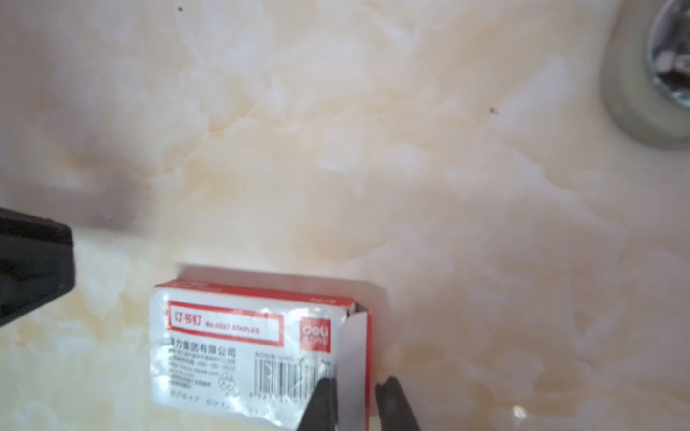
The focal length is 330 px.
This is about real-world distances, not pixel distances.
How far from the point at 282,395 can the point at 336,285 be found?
0.034 metres

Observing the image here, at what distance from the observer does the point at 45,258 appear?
0.103m

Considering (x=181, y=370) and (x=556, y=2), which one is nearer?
(x=556, y=2)

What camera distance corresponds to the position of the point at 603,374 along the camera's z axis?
8.6 cm

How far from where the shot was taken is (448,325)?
95 millimetres

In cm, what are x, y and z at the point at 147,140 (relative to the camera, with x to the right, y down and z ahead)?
(-6.9, -2.5, 11.6)

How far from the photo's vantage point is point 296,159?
0.103m

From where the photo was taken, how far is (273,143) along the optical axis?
105 mm

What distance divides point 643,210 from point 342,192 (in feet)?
0.264

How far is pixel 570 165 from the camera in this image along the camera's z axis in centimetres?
8.5

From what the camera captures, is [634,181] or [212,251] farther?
[212,251]

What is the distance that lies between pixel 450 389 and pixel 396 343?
0.066 ft

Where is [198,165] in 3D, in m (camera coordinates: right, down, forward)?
(-0.049, -0.016, 0.112)

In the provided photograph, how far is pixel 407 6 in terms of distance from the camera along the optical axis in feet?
0.301

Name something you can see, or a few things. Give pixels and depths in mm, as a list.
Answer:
- glossy marbled tabletop (396, 122): 95 mm

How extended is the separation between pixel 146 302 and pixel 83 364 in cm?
4.0

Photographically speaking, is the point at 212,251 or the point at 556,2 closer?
the point at 556,2

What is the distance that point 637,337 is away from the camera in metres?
0.083
